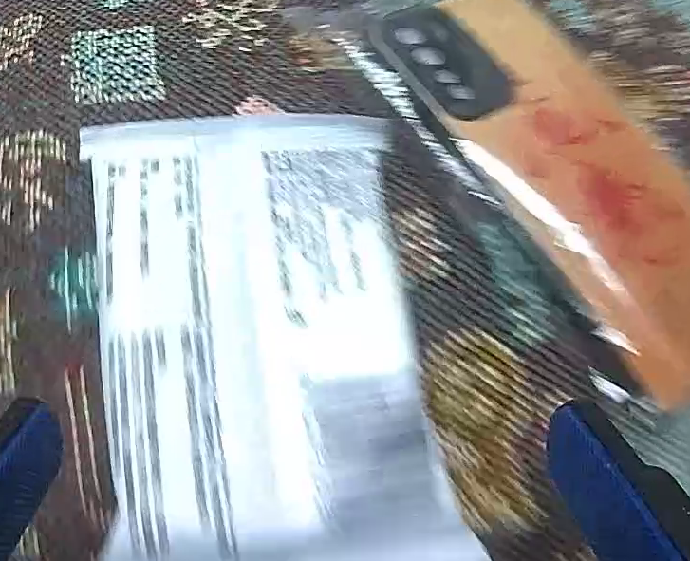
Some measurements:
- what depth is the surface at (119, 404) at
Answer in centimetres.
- Close to 11.3 cm.
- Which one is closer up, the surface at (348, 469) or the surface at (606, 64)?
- The surface at (348, 469), by the look of it.
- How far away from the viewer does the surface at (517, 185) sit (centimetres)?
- 16.4 cm or so.
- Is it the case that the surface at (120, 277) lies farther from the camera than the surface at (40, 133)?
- No.
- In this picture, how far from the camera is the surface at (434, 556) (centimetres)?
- Around 11.2 cm.
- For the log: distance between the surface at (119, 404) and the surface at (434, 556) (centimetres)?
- Somewhere around 7.3 cm.
